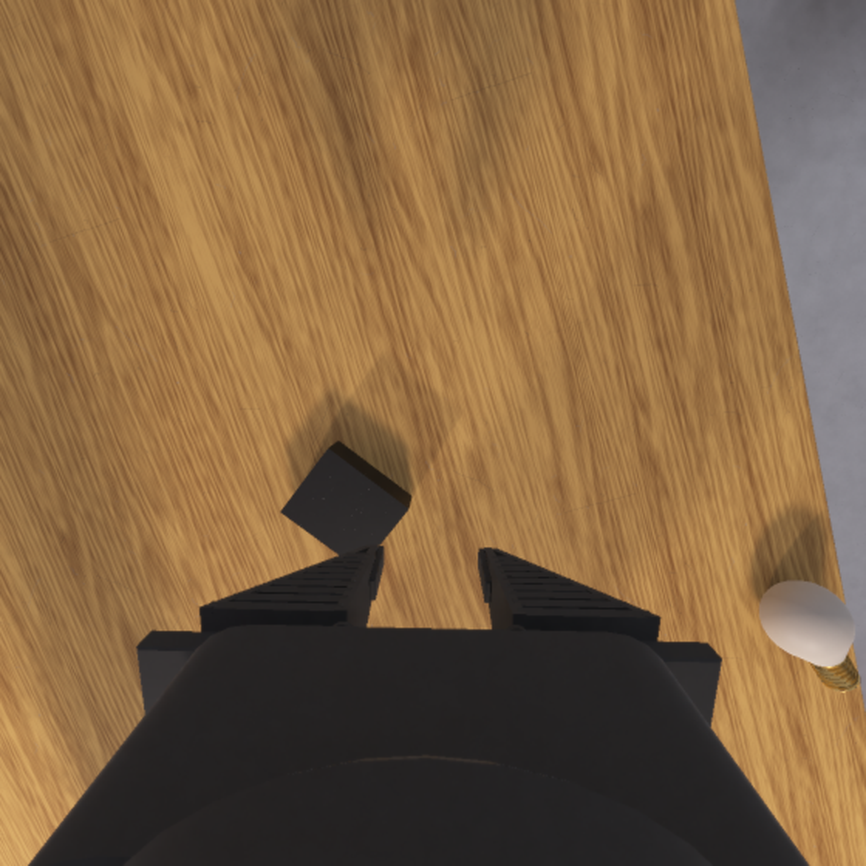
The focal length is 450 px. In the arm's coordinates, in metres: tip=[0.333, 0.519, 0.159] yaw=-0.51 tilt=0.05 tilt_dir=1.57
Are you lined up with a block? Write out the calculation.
Block: pixel (347, 501)
Spot straight below the gripper: (436, 483)
Error right in the image ~ -0.042 m
Error up in the image ~ -0.004 m
Image right, in the arm's axes = (cos(yaw), sin(yaw)) = (cos(-0.51), sin(-0.51)) = (0.873, -0.488)
Image up, in the arm's axes = (-sin(yaw), cos(yaw)) = (0.488, 0.873)
Move = error right * image right + error up * image up = -0.042 * (0.873, -0.488) + (-0.004) * (0.488, 0.873) = (-0.039, 0.017) m
Target = tip + move = (0.333, 0.519) + (-0.039, 0.017) = (0.294, 0.536) m
Distance to move = sqrt((-0.039)**2 + 0.017**2) = 0.043 m
Lined up (within 0.02 m)? 0.043 >= 0.02, so no
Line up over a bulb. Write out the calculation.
Bulb: pixel (812, 630)
Spot straight below the gripper: (436, 483)
Error right in the image ~ 0.175 m
Error up in the image ~ -0.055 m
Image right, in the arm's axes = (cos(yaw), sin(yaw)) = (cos(-0.51), sin(-0.51)) = (0.873, -0.488)
Image up, in the arm's axes = (-sin(yaw), cos(yaw)) = (0.488, 0.873)
Move = error right * image right + error up * image up = 0.175 * (0.873, -0.488) + (-0.055) * (0.488, 0.873) = (0.126, -0.133) m
Target = tip + move = (0.333, 0.519) + (0.126, -0.133) = (0.459, 0.386) m
Distance to move = sqrt(0.126**2 + (-0.133)**2) = 0.183 m
Lined up already (within 0.02 m)? 0.183 >= 0.02, so no
